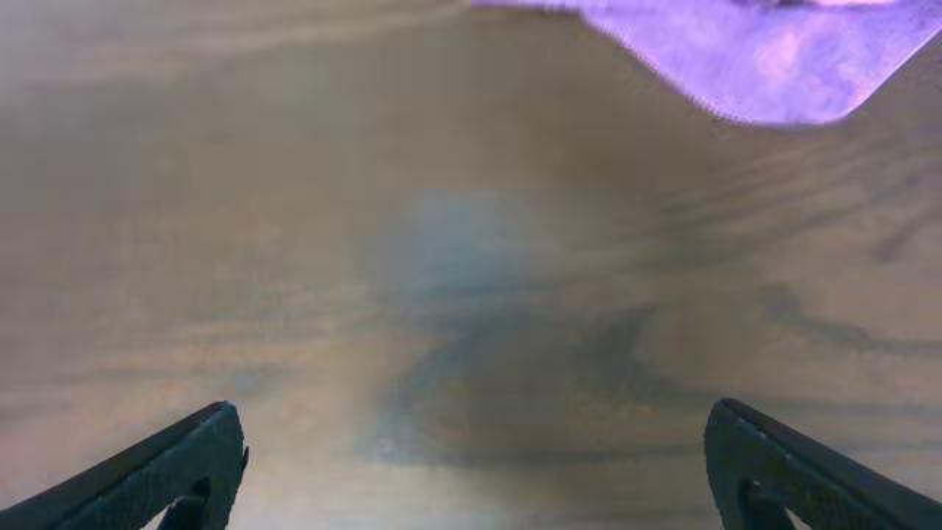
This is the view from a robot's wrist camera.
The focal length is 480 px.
<question>From the tips of the fingers, how far is it to the purple cloth at x=773, y=65?</question>
<answer>24.1 centimetres.</answer>
